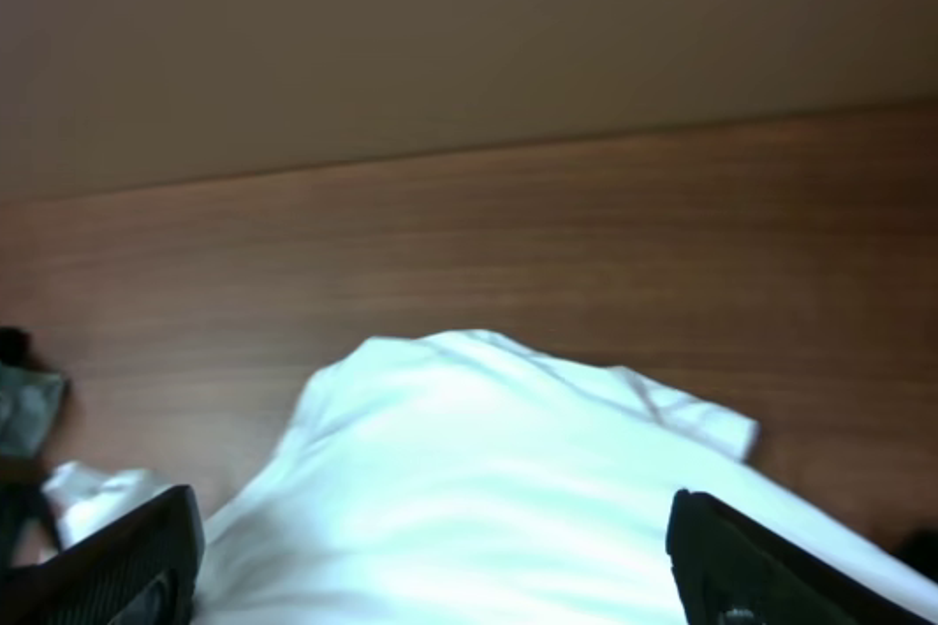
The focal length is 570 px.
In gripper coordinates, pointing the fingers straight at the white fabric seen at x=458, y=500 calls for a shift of 7 millimetres right and 240 millimetres down.
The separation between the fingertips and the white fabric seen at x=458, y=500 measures 353 millimetres.
